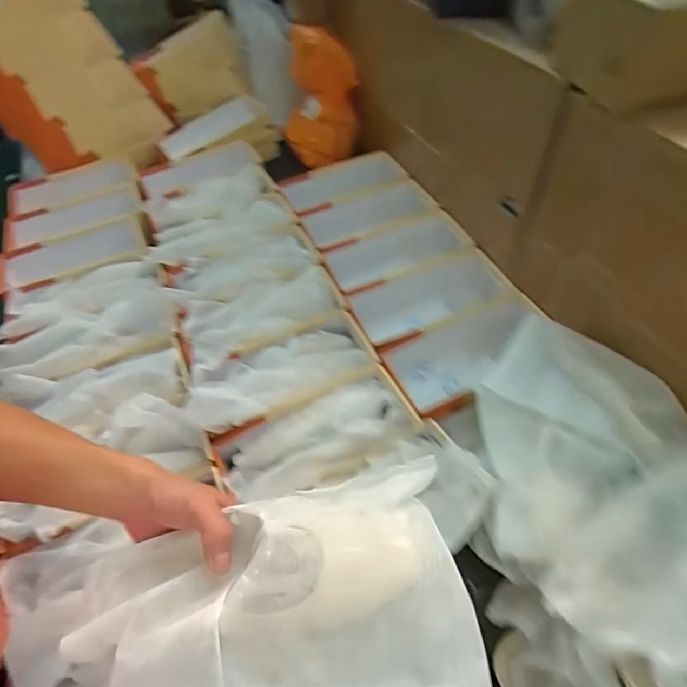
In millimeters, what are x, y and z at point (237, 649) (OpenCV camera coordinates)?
(-75, 216, 303)

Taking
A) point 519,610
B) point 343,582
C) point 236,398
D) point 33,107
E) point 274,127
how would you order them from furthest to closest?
point 274,127 > point 33,107 > point 236,398 > point 519,610 > point 343,582

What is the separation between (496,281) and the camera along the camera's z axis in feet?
2.463

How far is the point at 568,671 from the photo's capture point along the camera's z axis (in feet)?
1.406

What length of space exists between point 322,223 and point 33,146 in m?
0.717

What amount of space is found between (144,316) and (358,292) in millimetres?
378

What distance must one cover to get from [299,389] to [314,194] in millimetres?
581

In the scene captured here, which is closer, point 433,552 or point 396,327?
point 433,552

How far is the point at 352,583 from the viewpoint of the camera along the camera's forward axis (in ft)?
1.060

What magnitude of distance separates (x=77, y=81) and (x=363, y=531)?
3.950ft

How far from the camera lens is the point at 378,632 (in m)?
0.301

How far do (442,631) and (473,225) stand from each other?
1.087m

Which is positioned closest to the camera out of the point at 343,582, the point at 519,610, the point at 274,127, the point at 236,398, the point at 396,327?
the point at 343,582

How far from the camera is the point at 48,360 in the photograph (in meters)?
0.694

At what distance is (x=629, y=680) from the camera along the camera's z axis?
14.46 inches

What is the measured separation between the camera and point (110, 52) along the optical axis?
0.960 metres

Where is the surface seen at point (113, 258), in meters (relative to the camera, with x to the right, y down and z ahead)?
(-0.463, -0.170, 0.865)

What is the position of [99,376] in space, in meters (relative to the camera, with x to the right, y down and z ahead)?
(-0.378, 0.051, 0.665)

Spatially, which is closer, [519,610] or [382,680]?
[382,680]

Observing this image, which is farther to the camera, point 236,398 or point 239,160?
point 239,160

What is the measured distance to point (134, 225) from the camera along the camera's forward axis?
36.74 inches

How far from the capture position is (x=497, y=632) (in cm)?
50.8

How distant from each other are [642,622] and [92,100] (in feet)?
4.489
